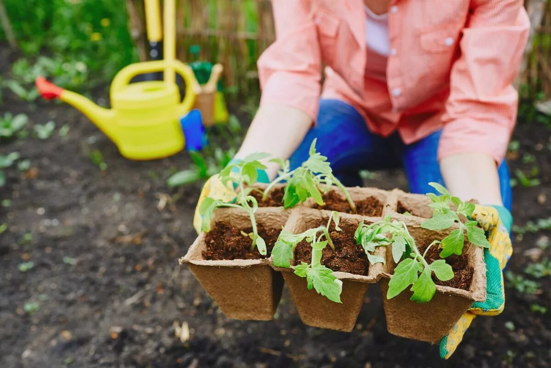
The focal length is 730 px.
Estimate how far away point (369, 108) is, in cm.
111.1
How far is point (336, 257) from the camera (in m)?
0.772
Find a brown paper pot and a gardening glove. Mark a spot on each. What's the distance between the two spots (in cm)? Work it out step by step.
Brown paper pot: pixel (441, 301), depth ~ 72.6 cm
Gardening glove: pixel (493, 273), depth ~ 77.3 cm
Offset in the image plane ~ 6.9 cm
Depth offset = 77.3 - 72.6 = 4.7 cm
Total distance = sqrt(offset in the image plane**2 + depth offset**2) = sqrt(6.9**2 + 4.7**2) = 8.3 cm
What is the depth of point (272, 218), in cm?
81.2
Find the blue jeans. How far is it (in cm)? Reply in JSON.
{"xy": [377, 151], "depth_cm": 114.1}
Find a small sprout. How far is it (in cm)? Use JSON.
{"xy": [243, 198], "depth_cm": 78.9}
